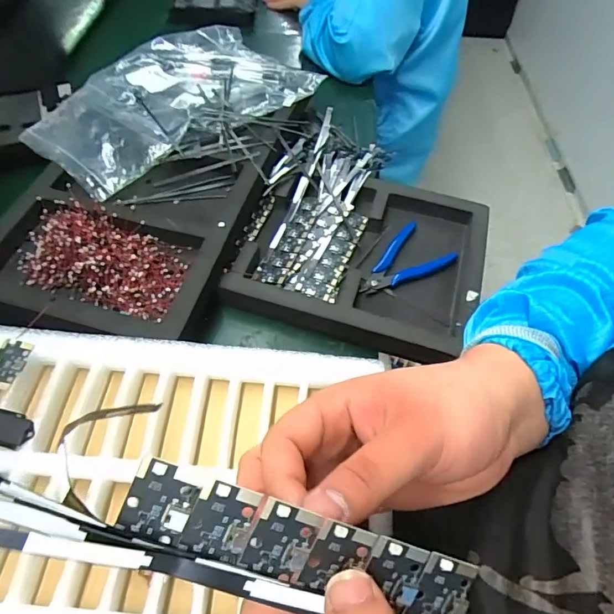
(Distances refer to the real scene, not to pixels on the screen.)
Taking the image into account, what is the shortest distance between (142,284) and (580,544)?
14.50 inches

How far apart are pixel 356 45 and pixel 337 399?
645 mm

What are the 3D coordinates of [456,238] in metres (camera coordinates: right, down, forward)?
(0.179, -0.083, 0.522)

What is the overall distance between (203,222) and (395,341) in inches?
8.92

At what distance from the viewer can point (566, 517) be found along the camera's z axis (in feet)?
0.694

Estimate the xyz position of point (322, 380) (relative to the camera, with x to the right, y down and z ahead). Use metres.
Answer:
(0.011, 0.054, 0.320)

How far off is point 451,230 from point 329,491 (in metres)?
0.425

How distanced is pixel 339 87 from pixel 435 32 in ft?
0.803

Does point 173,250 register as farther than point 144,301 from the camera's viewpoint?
Yes

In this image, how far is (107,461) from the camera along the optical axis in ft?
0.904

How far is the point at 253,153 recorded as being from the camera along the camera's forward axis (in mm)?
491

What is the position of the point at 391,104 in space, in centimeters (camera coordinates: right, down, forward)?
(17.5, -41.9, 90.0)

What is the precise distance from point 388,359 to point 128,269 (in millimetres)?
265

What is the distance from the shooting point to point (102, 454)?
10.83 inches

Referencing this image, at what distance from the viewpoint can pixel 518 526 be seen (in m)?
0.245

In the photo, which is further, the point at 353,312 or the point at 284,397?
the point at 353,312

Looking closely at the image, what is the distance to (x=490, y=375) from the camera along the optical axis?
22.3 cm

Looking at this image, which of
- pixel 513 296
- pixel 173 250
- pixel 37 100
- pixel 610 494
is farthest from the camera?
pixel 37 100

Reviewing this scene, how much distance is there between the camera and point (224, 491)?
0.147 meters

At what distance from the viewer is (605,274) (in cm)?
29.0

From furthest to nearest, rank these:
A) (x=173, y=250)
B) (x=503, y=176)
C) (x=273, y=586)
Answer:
1. (x=503, y=176)
2. (x=173, y=250)
3. (x=273, y=586)

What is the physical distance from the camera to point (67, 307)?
37.8 cm
